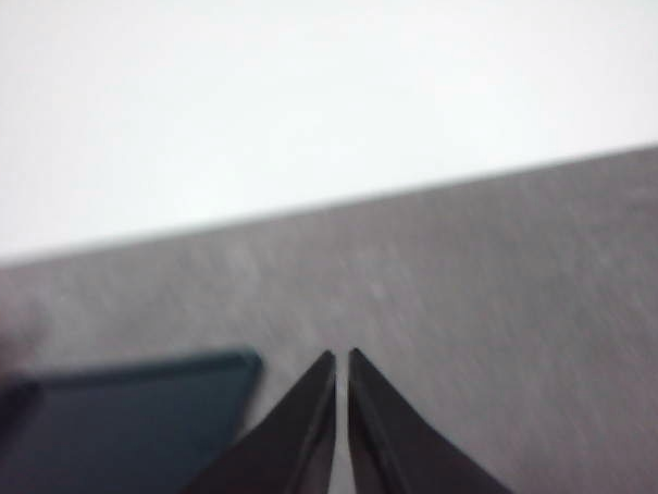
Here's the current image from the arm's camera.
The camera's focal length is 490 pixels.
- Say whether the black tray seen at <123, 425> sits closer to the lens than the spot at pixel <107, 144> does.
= Yes
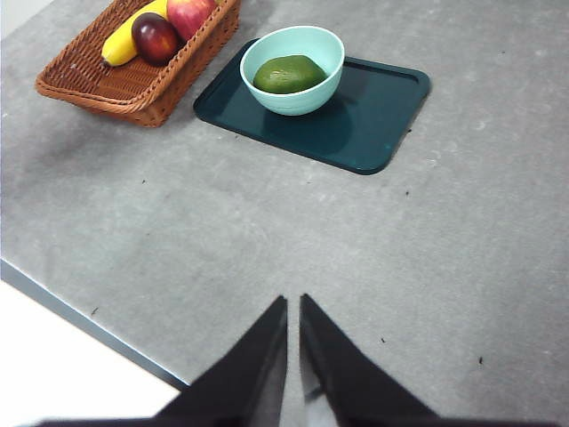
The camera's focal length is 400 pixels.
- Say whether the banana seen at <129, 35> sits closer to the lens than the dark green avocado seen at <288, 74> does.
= No
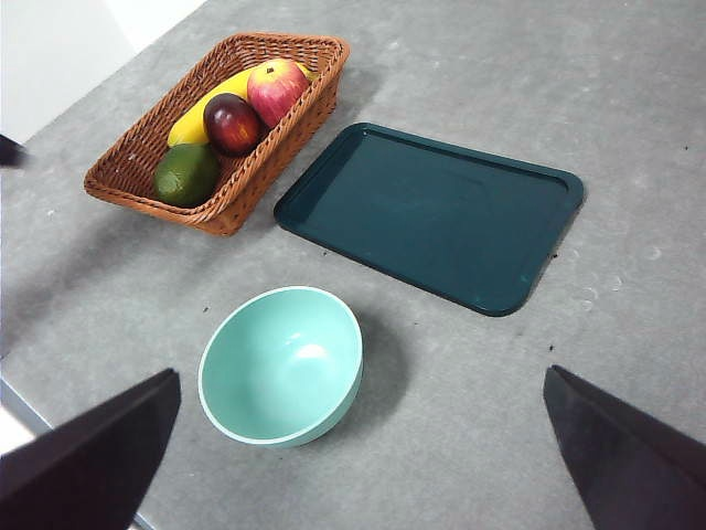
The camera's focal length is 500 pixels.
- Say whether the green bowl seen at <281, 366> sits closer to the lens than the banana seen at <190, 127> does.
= Yes
